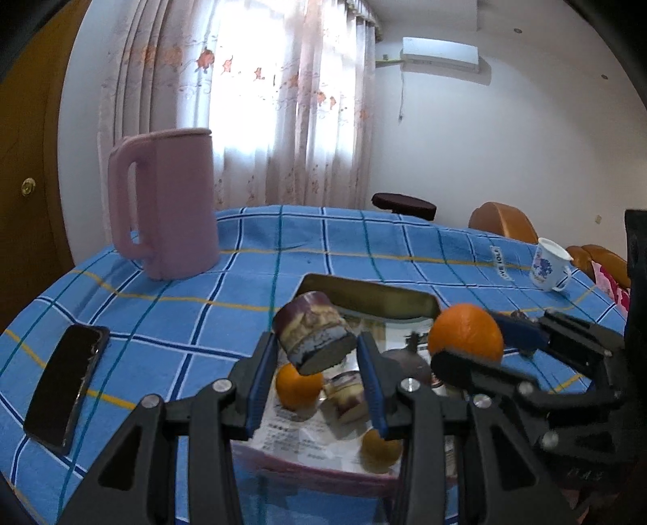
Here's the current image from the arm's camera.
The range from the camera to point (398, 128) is 212.8 centimetres.
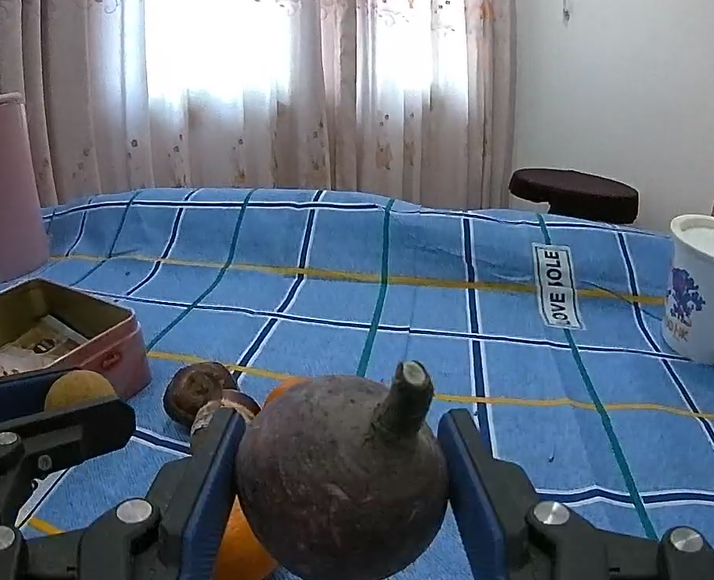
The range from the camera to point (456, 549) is 17.6 centimetres.
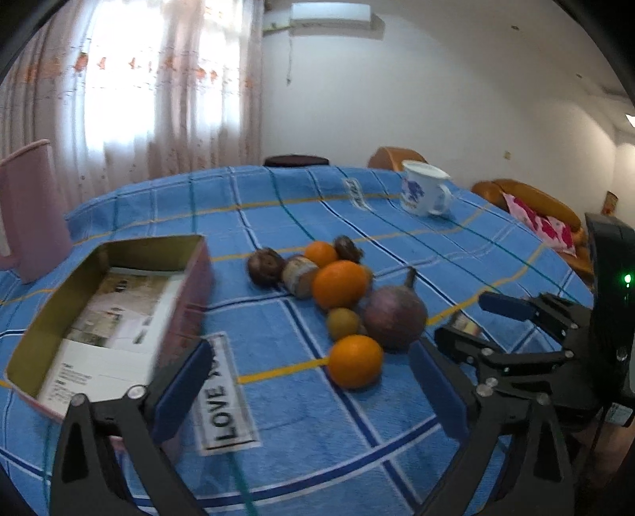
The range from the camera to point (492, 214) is 38.2 centimetres.
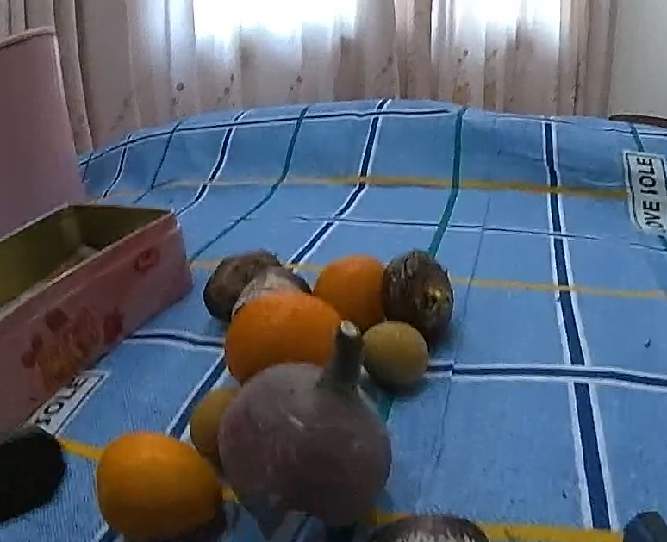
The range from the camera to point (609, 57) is 209.4 centimetres.
